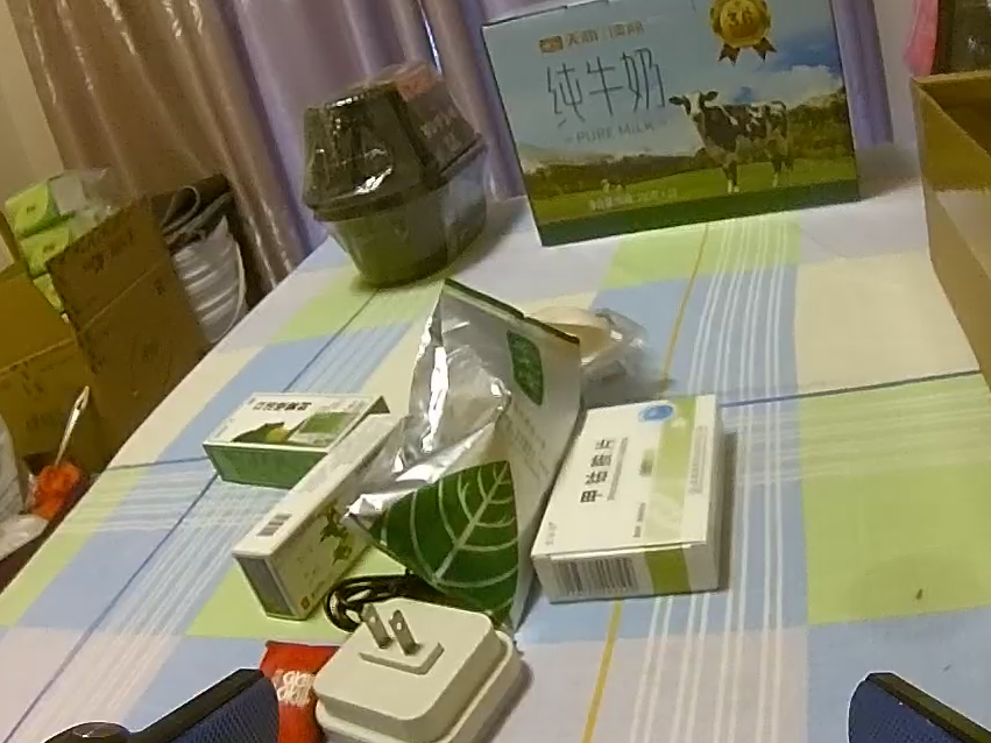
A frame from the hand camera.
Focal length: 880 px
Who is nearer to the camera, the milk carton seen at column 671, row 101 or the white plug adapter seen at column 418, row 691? The nearer one is the white plug adapter.
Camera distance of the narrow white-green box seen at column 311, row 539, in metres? It's about 0.390 metres away.
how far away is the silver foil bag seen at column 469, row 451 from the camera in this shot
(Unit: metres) About 0.353 metres from the camera.
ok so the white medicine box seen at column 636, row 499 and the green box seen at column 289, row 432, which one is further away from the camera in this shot It's the green box.
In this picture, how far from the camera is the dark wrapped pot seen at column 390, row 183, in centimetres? It's about 67.0 centimetres away.
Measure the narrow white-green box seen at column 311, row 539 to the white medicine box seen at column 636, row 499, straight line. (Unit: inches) Close to 5.9 inches.
